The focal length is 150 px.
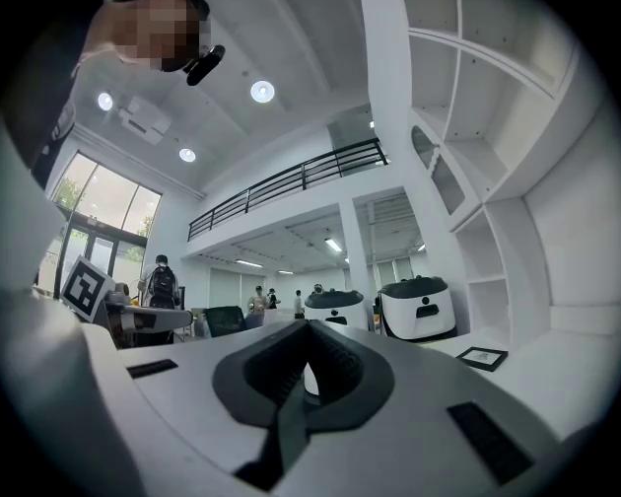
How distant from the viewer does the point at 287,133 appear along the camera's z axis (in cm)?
348.4

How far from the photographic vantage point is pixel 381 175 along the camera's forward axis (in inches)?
80.01

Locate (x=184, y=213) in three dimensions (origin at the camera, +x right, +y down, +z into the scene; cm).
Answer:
(-470.9, -128.4, 453.3)

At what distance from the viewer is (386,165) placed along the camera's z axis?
2031 millimetres

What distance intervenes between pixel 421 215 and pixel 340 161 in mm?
1963

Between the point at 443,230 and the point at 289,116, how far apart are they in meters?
4.599

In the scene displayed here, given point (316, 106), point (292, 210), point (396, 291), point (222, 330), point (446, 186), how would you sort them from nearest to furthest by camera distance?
point (446, 186) < point (396, 291) < point (222, 330) < point (292, 210) < point (316, 106)

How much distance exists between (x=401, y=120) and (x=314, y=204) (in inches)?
65.98

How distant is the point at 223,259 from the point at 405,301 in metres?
6.097

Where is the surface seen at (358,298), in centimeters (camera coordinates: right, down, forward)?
(38.9, 40.8, 115.2)

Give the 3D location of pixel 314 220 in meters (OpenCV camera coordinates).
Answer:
(0.098, -0.629, 3.277)

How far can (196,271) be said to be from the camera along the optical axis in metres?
4.602

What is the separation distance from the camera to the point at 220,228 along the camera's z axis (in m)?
3.438

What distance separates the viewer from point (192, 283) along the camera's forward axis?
4323 mm

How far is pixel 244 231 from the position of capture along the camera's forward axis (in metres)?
2.983

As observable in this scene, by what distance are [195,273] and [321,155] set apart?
549.7 cm

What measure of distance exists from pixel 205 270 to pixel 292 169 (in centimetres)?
484.7

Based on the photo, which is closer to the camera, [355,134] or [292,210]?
[292,210]

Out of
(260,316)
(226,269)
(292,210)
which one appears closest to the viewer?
(260,316)

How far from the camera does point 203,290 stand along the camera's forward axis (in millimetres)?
4673

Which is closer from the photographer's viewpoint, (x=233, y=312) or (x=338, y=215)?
(x=233, y=312)

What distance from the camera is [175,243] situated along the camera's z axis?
402.4 cm

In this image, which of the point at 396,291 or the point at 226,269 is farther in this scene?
the point at 226,269
